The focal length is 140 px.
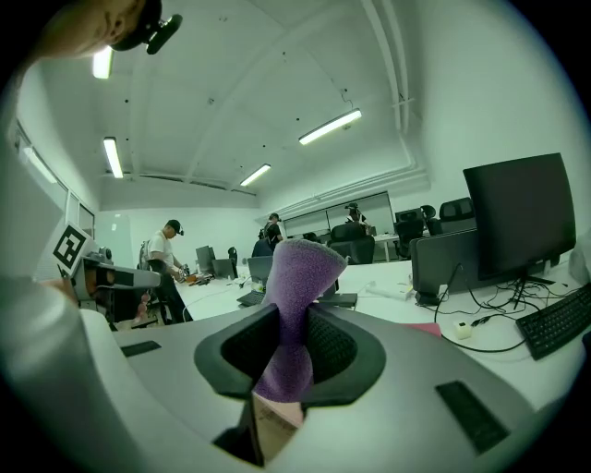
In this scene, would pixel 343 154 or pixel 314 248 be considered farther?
pixel 343 154

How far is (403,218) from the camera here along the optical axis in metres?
2.109

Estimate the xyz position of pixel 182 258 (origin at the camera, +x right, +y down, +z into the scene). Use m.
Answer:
(-2.946, 0.641, 3.095)

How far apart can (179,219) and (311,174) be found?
3.928 metres

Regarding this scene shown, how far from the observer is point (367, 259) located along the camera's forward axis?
120.4 cm

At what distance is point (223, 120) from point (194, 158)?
1291 mm

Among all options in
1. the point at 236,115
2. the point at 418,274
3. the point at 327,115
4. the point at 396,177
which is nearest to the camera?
the point at 418,274

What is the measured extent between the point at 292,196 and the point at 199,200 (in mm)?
2929

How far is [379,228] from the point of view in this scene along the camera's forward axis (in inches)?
127.86

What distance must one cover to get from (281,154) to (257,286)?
11.704 feet

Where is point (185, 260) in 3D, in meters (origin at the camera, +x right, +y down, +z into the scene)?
(-2.892, 0.695, 3.140)

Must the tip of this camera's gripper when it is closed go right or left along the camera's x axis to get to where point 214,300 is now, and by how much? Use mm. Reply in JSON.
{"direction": "left", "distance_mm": 589}

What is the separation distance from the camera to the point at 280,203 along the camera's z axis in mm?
4728

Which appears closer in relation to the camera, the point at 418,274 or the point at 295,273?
the point at 295,273

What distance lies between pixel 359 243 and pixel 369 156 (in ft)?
8.540

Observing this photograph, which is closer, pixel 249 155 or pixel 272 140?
pixel 272 140

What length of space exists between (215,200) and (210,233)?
116.4 cm

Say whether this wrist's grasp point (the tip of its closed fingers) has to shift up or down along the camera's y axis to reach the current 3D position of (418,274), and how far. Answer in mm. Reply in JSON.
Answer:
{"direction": "down", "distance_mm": 114}

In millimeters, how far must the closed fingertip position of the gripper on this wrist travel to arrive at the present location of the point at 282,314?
16

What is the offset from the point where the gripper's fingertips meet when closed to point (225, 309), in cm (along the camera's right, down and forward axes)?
(-41.6, 41.3, 65.0)

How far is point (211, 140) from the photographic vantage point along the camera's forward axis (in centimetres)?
235.8

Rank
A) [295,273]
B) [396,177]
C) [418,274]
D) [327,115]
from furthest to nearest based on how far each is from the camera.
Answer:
[396,177] > [327,115] > [418,274] > [295,273]

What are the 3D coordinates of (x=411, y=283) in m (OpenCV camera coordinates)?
(0.594, 0.249, 0.564)

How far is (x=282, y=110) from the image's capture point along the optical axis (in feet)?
6.961

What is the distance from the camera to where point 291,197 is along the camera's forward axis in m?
4.378

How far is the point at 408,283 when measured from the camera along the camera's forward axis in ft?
1.959

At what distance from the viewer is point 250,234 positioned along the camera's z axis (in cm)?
494.7
